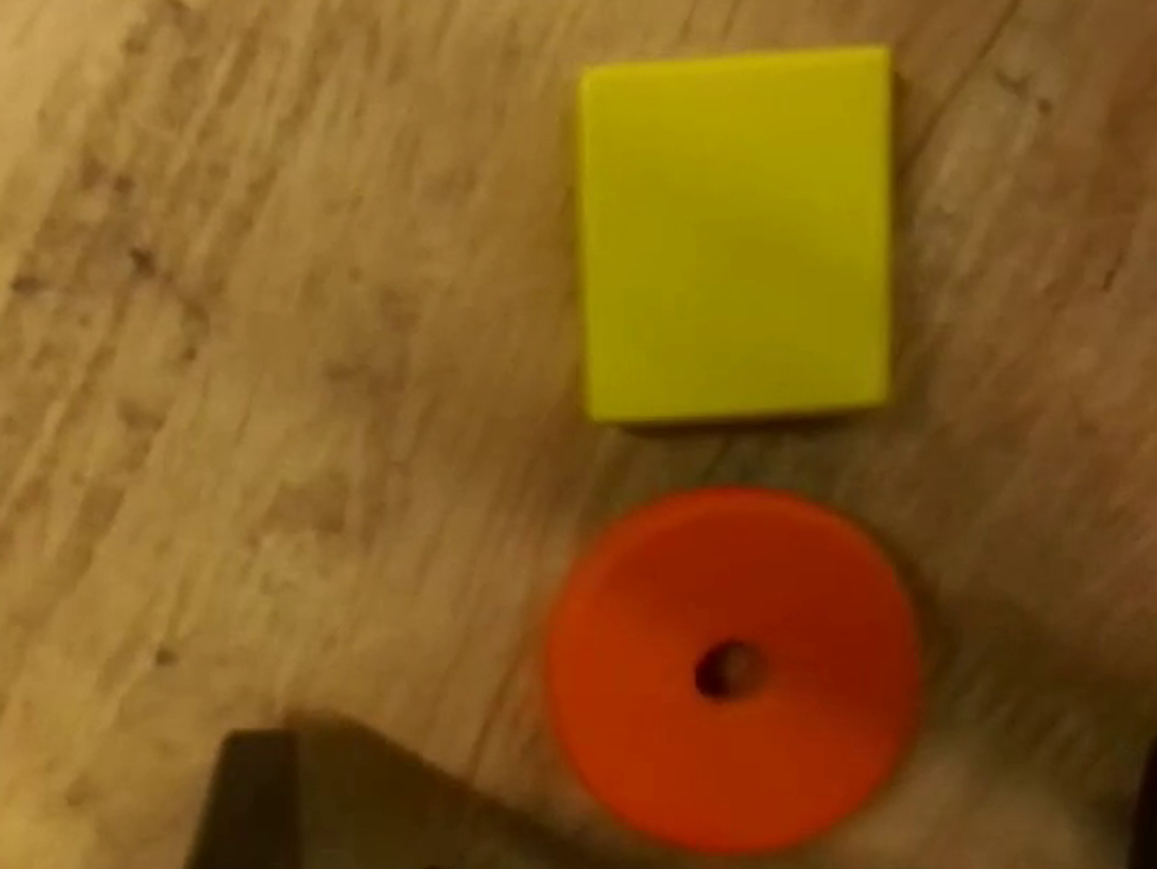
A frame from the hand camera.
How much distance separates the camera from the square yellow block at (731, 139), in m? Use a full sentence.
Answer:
The square yellow block at (731, 139) has a depth from the camera of 0.138 m.
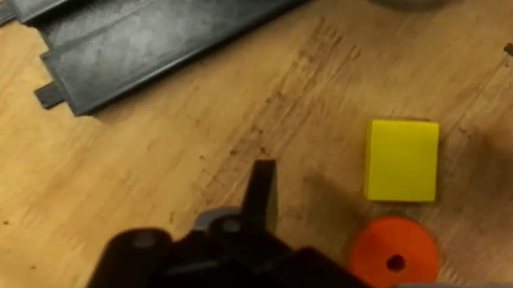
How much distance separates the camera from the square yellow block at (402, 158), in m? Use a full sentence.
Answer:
The square yellow block at (402, 158) has a depth from the camera of 0.190 m.
